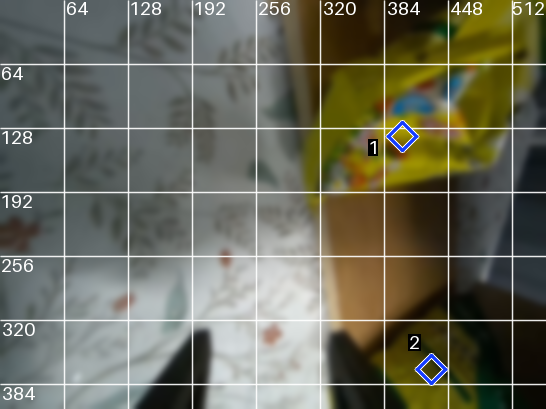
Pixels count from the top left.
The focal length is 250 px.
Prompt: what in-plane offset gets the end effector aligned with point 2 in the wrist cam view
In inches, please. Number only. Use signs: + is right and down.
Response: [4.3, 3.5]

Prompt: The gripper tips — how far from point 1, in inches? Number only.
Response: 3.5

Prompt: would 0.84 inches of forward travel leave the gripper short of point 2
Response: Yes

